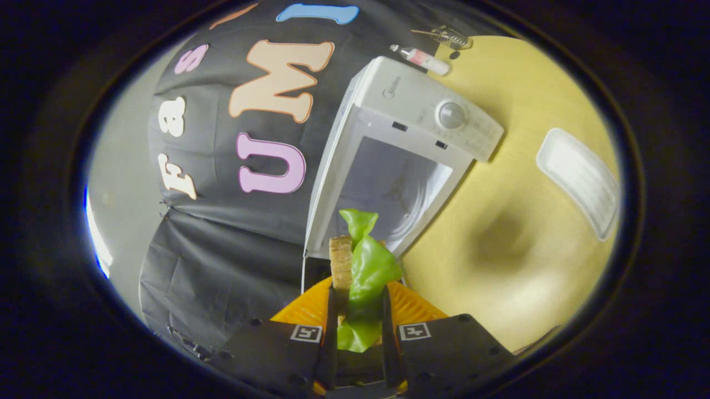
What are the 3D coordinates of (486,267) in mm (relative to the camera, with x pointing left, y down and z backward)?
(-218, 120, -220)

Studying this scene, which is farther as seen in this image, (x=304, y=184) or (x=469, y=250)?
(x=304, y=184)

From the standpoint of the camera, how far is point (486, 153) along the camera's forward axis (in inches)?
9.00

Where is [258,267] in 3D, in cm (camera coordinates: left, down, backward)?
(46.6, 34.6, -72.0)

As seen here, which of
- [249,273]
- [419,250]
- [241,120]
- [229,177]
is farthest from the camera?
[249,273]

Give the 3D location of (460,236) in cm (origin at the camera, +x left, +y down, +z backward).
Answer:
(-20.1, 7.1, -29.7)

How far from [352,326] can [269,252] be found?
75.6 cm

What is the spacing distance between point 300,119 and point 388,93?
1.506 ft

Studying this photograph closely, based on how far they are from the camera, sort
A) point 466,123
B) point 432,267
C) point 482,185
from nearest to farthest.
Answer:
1. point 466,123
2. point 482,185
3. point 432,267

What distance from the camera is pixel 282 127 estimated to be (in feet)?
1.735

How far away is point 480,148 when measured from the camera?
221 millimetres

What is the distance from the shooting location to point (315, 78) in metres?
0.428

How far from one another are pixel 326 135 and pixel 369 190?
268 mm

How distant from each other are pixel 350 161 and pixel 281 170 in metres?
0.487

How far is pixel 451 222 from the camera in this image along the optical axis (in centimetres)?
32.7

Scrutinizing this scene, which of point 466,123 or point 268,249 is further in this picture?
point 268,249

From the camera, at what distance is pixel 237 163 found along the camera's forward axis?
57.8 centimetres

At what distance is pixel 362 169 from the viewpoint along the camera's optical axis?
0.540m

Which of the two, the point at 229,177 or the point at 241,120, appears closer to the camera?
the point at 241,120

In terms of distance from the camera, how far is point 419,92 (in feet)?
0.540

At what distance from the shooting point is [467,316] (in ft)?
0.197

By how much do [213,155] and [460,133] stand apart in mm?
787

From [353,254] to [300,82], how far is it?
60.0 cm
